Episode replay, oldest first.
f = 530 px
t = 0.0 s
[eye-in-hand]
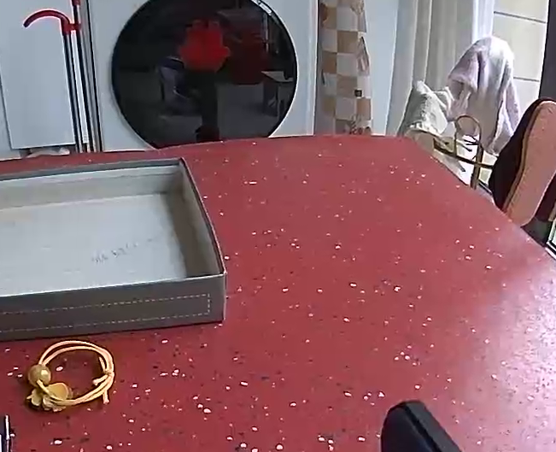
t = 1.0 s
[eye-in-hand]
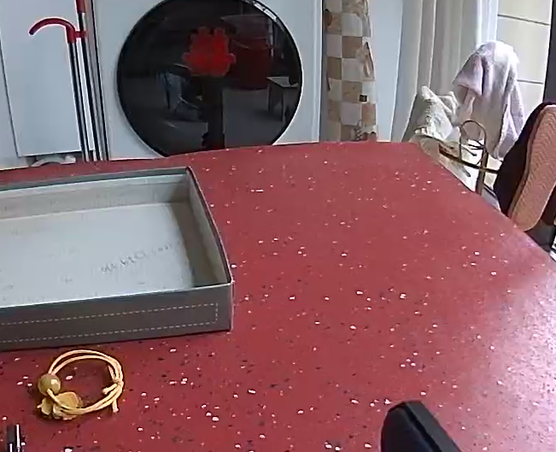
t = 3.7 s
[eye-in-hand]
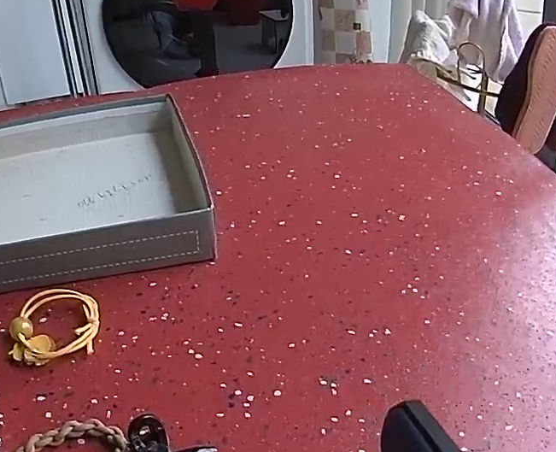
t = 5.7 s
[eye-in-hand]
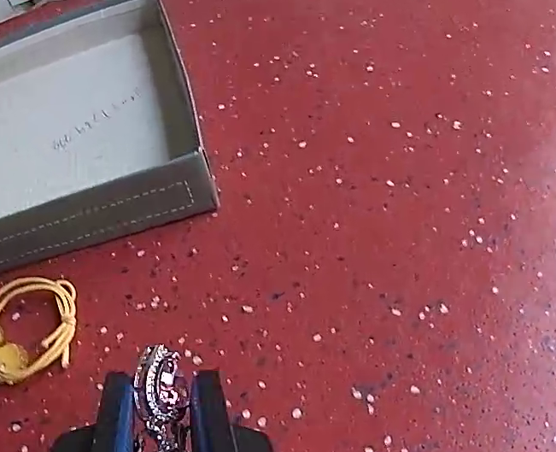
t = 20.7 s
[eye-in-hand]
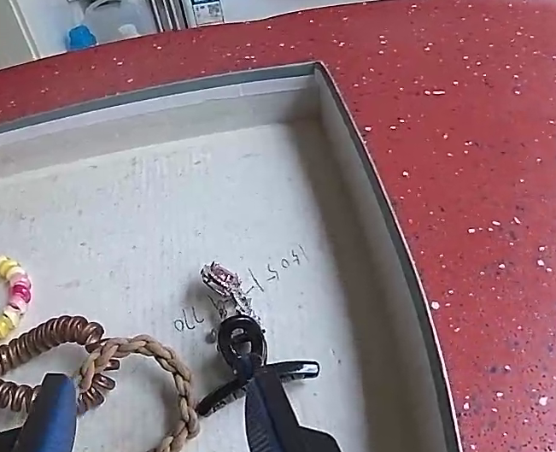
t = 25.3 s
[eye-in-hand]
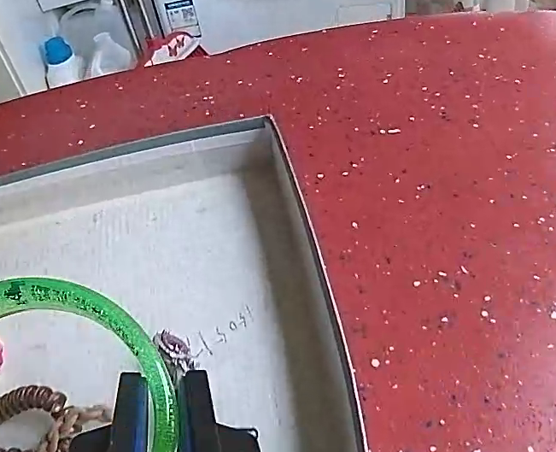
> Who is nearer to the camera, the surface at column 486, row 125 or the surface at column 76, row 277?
The surface at column 76, row 277, by the look of it.
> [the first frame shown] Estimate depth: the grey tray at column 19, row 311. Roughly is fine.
0.29 meters, roughly.
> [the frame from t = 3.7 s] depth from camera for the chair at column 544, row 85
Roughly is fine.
Estimated at 0.79 meters.
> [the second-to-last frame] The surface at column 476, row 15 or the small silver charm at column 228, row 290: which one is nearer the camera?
The closer one is the small silver charm at column 228, row 290.
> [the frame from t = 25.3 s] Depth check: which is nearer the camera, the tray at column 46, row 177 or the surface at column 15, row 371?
That's the surface at column 15, row 371.
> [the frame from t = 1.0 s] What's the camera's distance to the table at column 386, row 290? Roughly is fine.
0.39 meters.
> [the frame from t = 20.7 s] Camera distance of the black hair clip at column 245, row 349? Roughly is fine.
Estimated at 0.18 meters.
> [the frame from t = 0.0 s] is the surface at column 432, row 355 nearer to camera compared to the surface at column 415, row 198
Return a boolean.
True
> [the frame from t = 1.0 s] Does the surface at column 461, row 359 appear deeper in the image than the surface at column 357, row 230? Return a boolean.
False
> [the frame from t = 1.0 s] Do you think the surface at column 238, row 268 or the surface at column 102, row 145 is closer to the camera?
The surface at column 238, row 268 is nearer the lens.
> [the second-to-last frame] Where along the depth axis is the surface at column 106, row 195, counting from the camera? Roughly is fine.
Maybe 0.26 meters.
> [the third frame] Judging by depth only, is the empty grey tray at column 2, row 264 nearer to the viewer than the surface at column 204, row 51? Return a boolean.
True
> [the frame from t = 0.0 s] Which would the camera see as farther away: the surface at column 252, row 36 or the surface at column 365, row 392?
The surface at column 252, row 36 is deeper.
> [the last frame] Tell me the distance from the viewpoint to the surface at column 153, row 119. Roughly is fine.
That's 0.34 meters.
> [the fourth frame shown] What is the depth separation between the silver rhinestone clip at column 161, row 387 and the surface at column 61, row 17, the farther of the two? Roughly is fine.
That's about 0.23 meters.
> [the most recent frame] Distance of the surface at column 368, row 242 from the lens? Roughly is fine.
It's roughly 0.26 meters from the lens.
